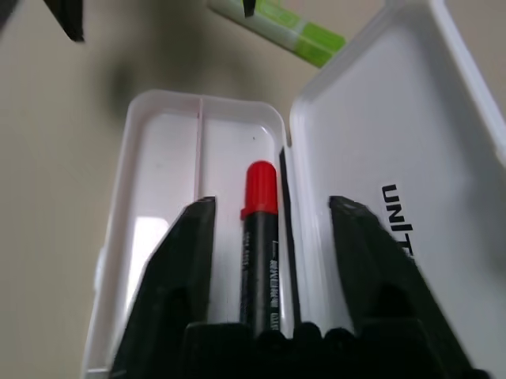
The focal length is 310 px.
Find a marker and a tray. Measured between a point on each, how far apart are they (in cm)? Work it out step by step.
Marker: pixel (259, 238), depth ≈ 13.7 cm
Tray: pixel (162, 166), depth ≈ 15.8 cm
Difference across the image ≈ 5.9 cm
Depth difference = 15.8 − 13.7 = 2.1 cm
Distance = √(difference across the image² + depth difference²) = √(5.9² + 2.1²) = 6.3 cm
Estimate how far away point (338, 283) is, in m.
0.13
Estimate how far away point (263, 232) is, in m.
0.14
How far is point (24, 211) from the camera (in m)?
0.14
